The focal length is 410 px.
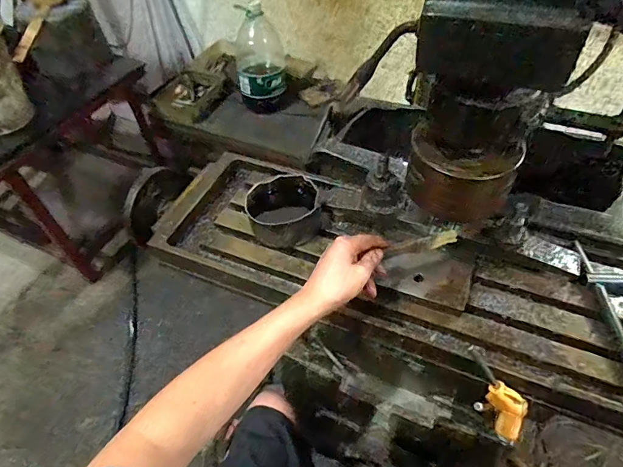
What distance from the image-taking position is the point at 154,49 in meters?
2.015

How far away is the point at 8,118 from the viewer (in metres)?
1.220

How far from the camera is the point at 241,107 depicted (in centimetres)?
155.0

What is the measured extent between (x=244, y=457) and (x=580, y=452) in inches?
39.84

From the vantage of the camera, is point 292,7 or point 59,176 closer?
point 292,7

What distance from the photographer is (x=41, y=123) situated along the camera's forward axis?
4.240 feet

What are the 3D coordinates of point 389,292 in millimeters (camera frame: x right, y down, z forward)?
(105, 80, 561)

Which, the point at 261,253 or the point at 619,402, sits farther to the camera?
the point at 261,253

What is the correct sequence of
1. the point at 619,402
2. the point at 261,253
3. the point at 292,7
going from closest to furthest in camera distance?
the point at 619,402 < the point at 261,253 < the point at 292,7

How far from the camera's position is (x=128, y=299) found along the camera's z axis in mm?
1588

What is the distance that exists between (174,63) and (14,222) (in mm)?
1042

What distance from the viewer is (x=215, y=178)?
0.743 m

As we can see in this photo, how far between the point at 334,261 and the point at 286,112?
4.319 ft

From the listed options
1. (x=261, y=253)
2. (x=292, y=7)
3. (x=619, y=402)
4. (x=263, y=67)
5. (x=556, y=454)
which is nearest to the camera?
(x=619, y=402)

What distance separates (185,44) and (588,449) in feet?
7.326

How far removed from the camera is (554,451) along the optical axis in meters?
1.162

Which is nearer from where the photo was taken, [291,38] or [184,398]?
[184,398]

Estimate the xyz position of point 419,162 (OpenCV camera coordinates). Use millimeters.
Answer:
(128, -85, 490)

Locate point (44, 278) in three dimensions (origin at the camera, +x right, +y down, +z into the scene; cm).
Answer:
(-108.5, 18.2, 168.1)

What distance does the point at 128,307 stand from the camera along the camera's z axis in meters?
1.566

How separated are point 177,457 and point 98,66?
1.424 m

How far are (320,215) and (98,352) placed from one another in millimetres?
1194

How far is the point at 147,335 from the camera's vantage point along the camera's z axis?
149.0 cm
